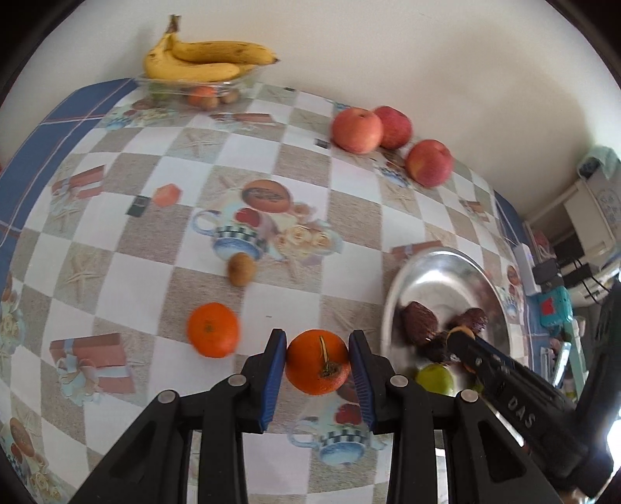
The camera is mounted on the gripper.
1. Judging from the image, how far is the surface at [219, 418] from the surface at [205, 389]? A rough figure will do.
About 12 cm, straight-line.
2. Does the gap between the lens and the surface at [307, 163] exceed 50 cm? Write 1 for yes and 0 for no.
0
3. Of the surface at [472, 401] and the surface at [205, 389], which one is farther from the camera?
The surface at [205, 389] is the more distant one.
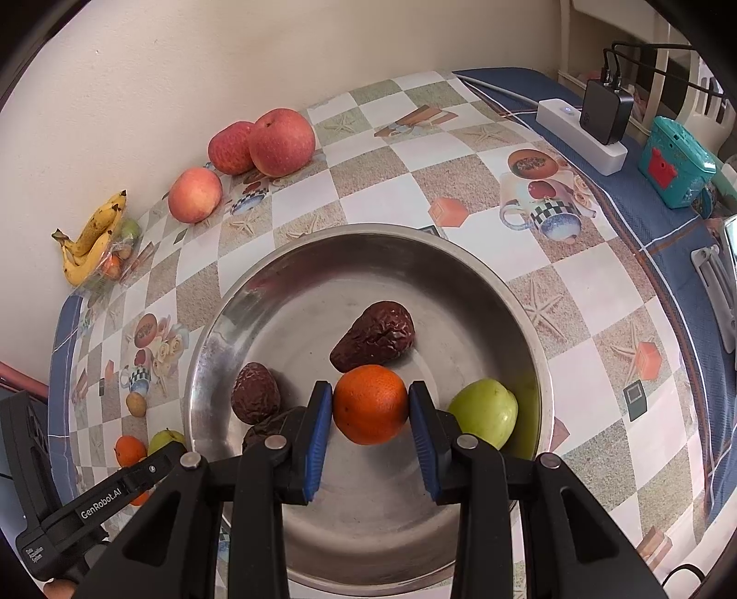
4. Judging from the image, how far is the surface at [347, 470] from the surface at [445, 256]? A rough figure will do.
About 15 cm, straight-line.
5. Does the gap between the lens and the surface at [384, 203] exceed 10 cm? Write 1 for yes and 0 for no.
1
6. Of the surface at [353, 495] and the surface at [151, 385], which one is farther from the camera?
The surface at [151, 385] is the more distant one.
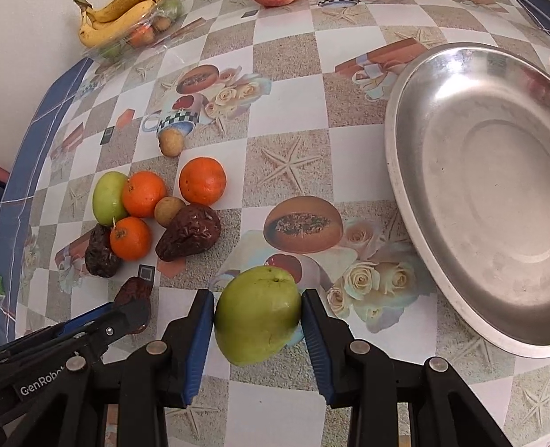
7. Judging from the image, how far is the surface at [81, 39] from the surface at [436, 234]? A rough figure will do.
About 58 cm, straight-line.
8. Does the gap between the lens and the surface at [455, 260] exceed 7.3 cm? Write 1 for yes and 0 for no.
1
9. Of the surface at [411, 32] and the surface at [81, 39], which one is farther from the camera?
The surface at [81, 39] is the more distant one.
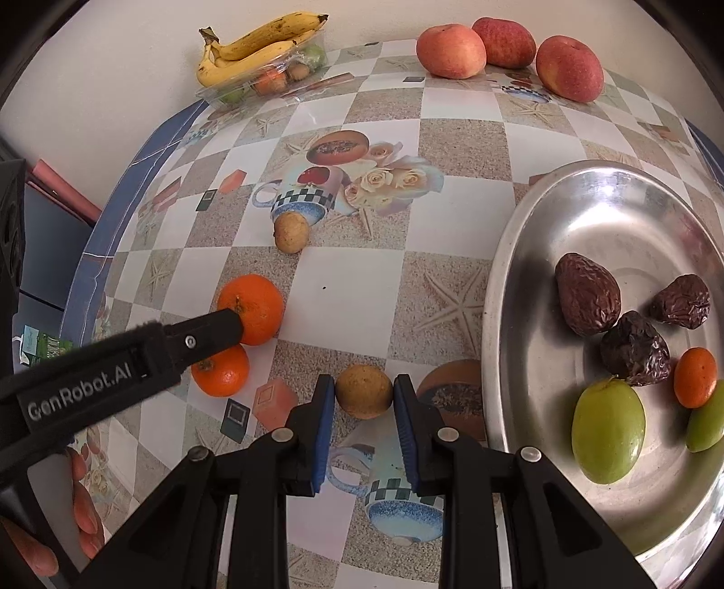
10. Judging from the image, how far is the surface at [280, 188] from the surface at [145, 315]? A rough figure will do.
About 17 cm, straight-line.
11. Does the gap between the lens and the surface at [354, 258] exceed 30 cm? Write 1 for yes and 0 for no.
0
12. Of the surface at [468, 423] and the surface at [280, 188], which one is farther from the camera?
The surface at [280, 188] is the more distant one.
